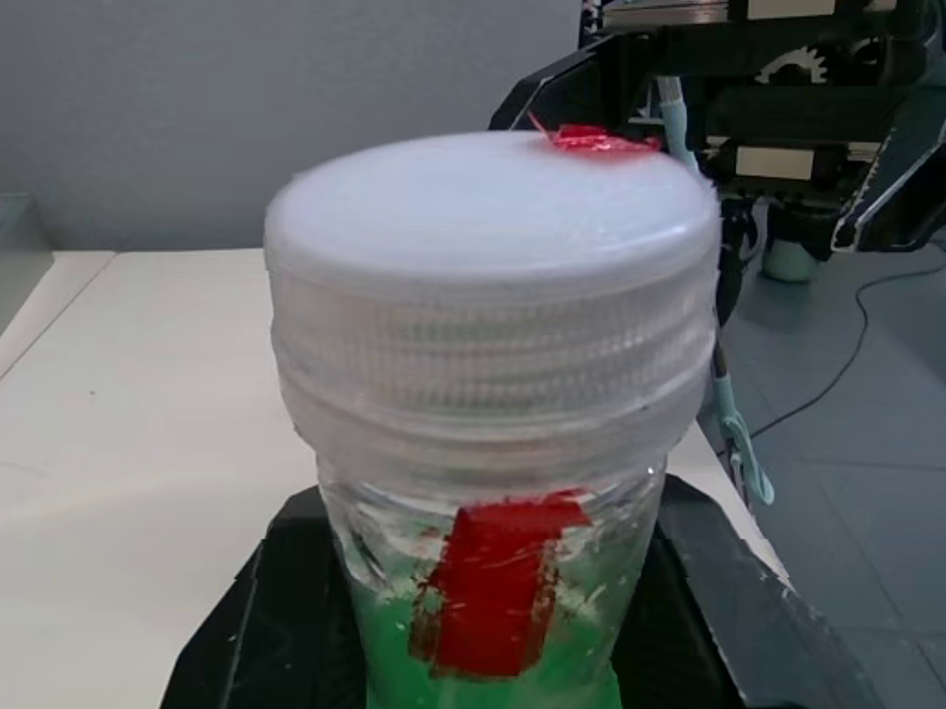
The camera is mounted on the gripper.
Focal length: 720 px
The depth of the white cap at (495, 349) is 5.0cm.
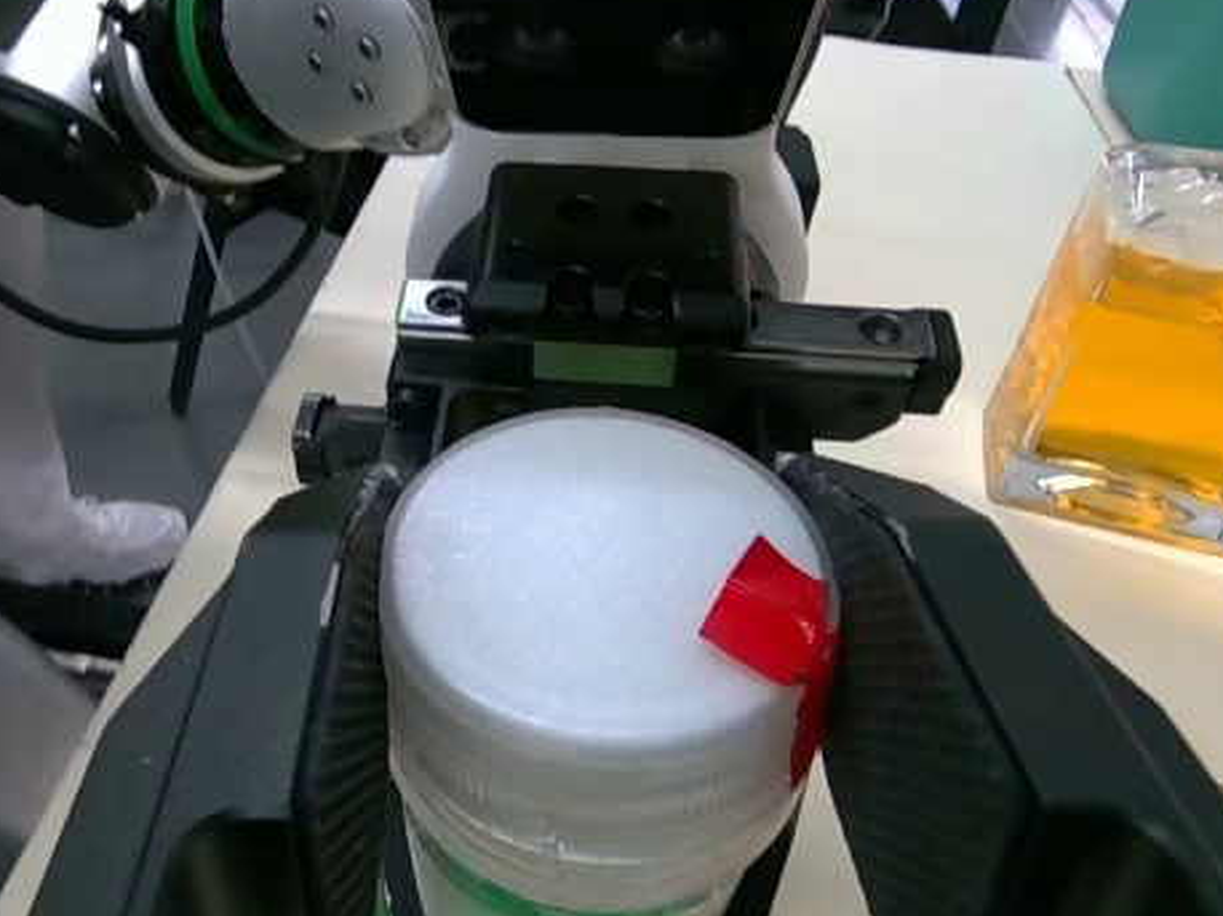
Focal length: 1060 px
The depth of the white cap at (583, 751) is 7.4cm.
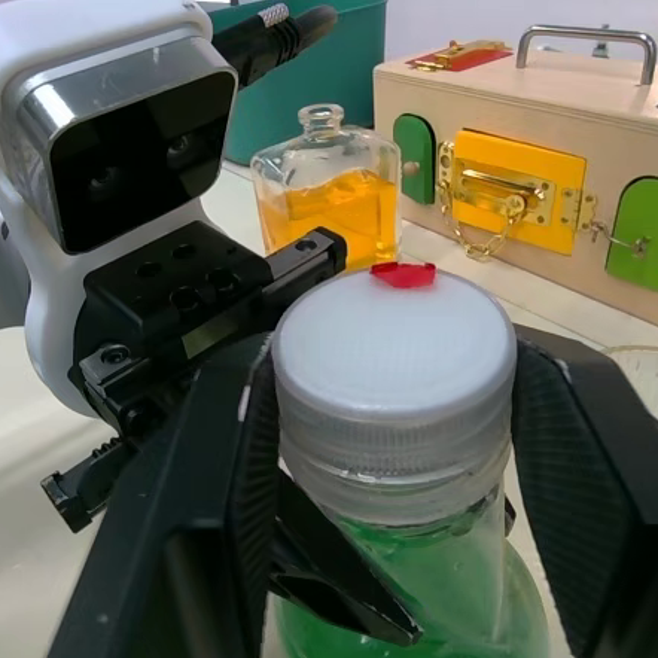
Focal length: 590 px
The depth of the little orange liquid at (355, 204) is 38.9cm.
